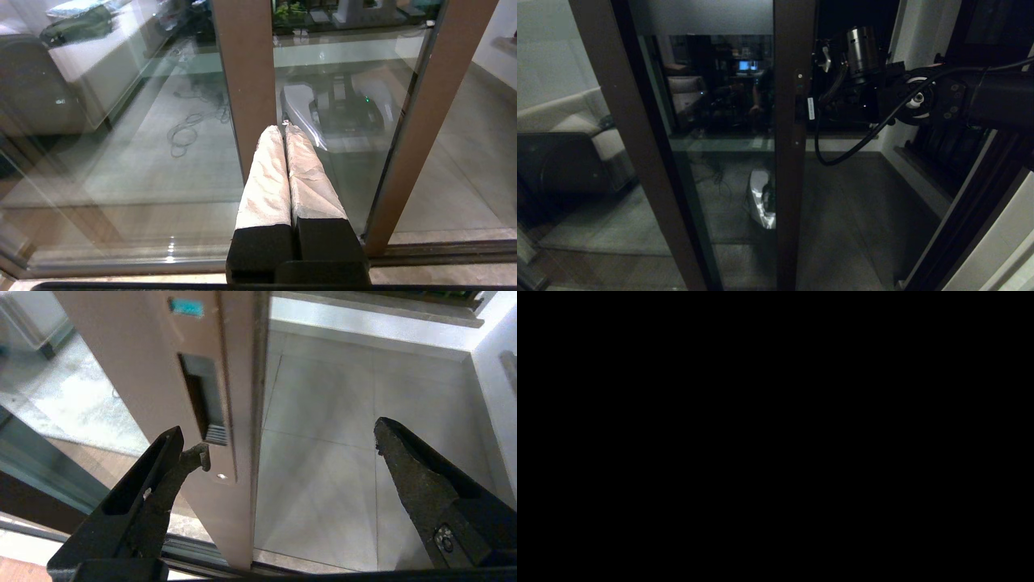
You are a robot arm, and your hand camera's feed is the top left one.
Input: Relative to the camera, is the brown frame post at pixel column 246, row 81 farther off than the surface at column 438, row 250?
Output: No.
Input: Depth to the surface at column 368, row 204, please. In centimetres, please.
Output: It's roughly 78.6 centimetres from the lens.
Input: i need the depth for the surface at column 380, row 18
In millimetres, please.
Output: I'd say 410 millimetres.
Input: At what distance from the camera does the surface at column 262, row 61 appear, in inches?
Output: Somewhere near 15.4 inches.
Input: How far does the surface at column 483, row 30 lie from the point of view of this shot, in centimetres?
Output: I'd say 42.8 centimetres.
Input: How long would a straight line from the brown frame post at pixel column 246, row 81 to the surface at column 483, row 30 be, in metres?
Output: About 0.398 metres.
